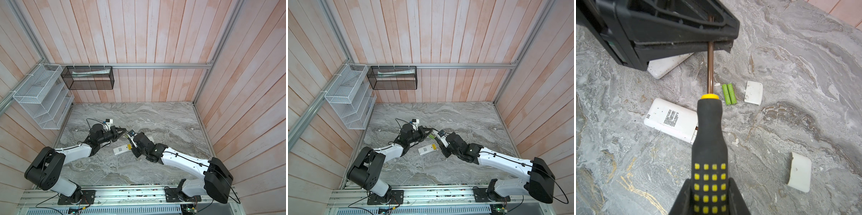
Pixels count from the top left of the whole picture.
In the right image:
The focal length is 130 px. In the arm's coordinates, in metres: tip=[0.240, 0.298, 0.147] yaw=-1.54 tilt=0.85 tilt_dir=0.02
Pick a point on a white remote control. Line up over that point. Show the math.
White remote control: pixel (673, 119)
Going straight down, the gripper lands at: (706, 185)
Gap right in the image ≈ -0.058 m
Gap up in the image ≈ 0.088 m
Image right, in the arm's axes = (cos(yaw), sin(yaw)) = (cos(-1.54), sin(-1.54)) = (0.031, -1.000)
Image up, in the arm's axes = (-sin(yaw), cos(yaw)) = (1.000, 0.031)
Move = gap right × image right + gap up × image up = -0.058 × (0.031, -1.000) + 0.088 × (1.000, 0.031) = (0.086, 0.061) m
Goal = tip + move = (0.240, 0.298) + (0.086, 0.061) = (0.326, 0.359) m
Length of the move = √(0.086² + 0.061²) = 0.105 m
Already lined up (within 0.02 m)? 0.105 ≥ 0.02, so no
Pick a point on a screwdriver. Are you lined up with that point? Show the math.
Screwdriver: pixel (708, 139)
Going straight down, the gripper lands at: (706, 185)
Gap right in the image ≈ 0.002 m
Gap up in the image ≈ 0.026 m
Image right, in the arm's axes = (cos(yaw), sin(yaw)) = (cos(-1.54), sin(-1.54)) = (0.031, -1.000)
Image up, in the arm's axes = (-sin(yaw), cos(yaw)) = (1.000, 0.031)
Move = gap right × image right + gap up × image up = 0.002 × (0.031, -1.000) + 0.026 × (1.000, 0.031) = (0.026, -0.001) m
Goal = tip + move = (0.240, 0.298) + (0.026, -0.001) = (0.266, 0.297) m
Length of the move = √(0.026² + (-0.001)²) = 0.026 m
Lined up (within 0.02 m)? 0.026 ≥ 0.02, so no
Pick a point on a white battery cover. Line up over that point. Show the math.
White battery cover: pixel (753, 95)
Going straight down, the gripper lands at: (706, 185)
Gap right in the image ≈ 0.099 m
Gap up in the image ≈ 0.139 m
Image right, in the arm's axes = (cos(yaw), sin(yaw)) = (cos(-1.54), sin(-1.54)) = (0.031, -1.000)
Image up, in the arm's axes = (-sin(yaw), cos(yaw)) = (1.000, 0.031)
Move = gap right × image right + gap up × image up = 0.099 × (0.031, -1.000) + 0.139 × (1.000, 0.031) = (0.142, -0.095) m
Goal = tip + move = (0.240, 0.298) + (0.142, -0.095) = (0.382, 0.203) m
Length of the move = √(0.142² + (-0.095)²) = 0.171 m
Already lined up (within 0.02 m)? 0.171 ≥ 0.02, so no
